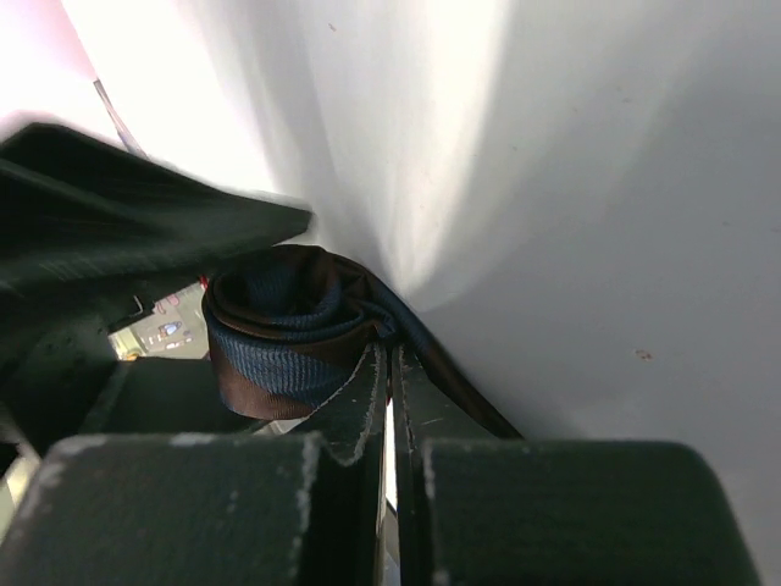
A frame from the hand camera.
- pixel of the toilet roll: No toilet roll in view
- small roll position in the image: 275,330
